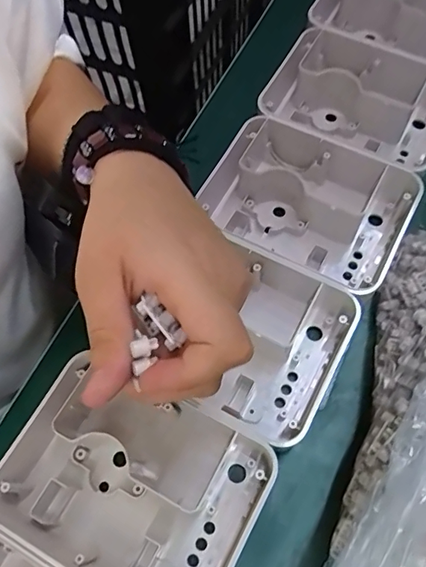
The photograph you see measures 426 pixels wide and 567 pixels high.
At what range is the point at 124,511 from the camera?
25.7cm

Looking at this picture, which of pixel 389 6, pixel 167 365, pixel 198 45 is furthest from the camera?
pixel 198 45

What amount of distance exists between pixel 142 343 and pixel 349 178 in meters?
0.223

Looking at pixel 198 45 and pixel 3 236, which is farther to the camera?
pixel 198 45

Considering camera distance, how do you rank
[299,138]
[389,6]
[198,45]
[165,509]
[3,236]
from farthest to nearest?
[198,45]
[389,6]
[299,138]
[165,509]
[3,236]

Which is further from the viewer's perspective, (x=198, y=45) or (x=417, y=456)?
(x=198, y=45)

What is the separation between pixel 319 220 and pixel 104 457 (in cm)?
20.2

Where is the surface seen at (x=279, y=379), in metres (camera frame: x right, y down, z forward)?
(0.041, 0.059, 0.282)

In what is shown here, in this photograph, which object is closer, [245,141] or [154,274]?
[154,274]

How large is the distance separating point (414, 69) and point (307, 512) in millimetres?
317

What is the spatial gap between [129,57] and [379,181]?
29.8 cm

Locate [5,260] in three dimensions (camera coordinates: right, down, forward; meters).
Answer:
(-0.104, -0.011, 0.238)

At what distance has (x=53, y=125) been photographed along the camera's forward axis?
0.279m

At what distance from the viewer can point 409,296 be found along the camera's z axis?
0.267 meters

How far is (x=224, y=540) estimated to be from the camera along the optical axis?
0.245 metres

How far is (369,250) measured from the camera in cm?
31.6

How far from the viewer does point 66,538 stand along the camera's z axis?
0.250 meters

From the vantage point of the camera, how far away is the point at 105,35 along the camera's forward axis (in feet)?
1.551

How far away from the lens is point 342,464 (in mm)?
265

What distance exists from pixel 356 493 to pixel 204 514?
0.290 feet

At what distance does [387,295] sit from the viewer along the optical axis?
0.934 feet

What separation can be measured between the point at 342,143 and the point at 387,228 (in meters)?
0.067

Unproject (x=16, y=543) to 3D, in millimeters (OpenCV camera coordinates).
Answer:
(-94, 125, 220)
